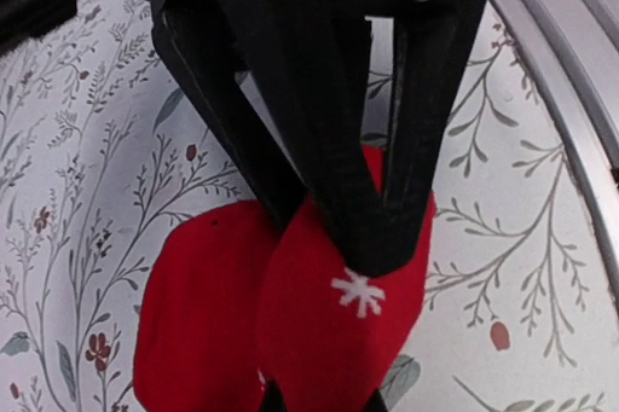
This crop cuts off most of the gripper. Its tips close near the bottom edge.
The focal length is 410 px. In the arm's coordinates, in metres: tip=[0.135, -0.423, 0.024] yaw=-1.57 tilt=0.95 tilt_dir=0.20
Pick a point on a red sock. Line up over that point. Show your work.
Red sock: at (334, 326)
Where the gripper would land: (341, 393)
Offset right in the picture ≈ 0.008 m
Offset up in the picture ≈ 0.015 m
Picture right, in the arm's axes = (cos(yaw), sin(yaw)) = (cos(-1.57), sin(-1.57)) = (0.001, -1.000)
Picture up, in the arm's axes = (-sin(yaw), cos(yaw)) = (1.000, 0.001)
Move = offset right * picture right + offset up * picture up = 0.008 * (0.001, -1.000) + 0.015 * (1.000, 0.001) = (0.015, -0.008) m
Target = tip + move = (0.135, -0.423) + (0.015, -0.008) = (0.150, -0.431) m
Length of the move = sqrt(0.015^2 + (-0.008)^2) = 0.017 m
Already lined up (within 0.02 m)? 0.017 < 0.02, so yes
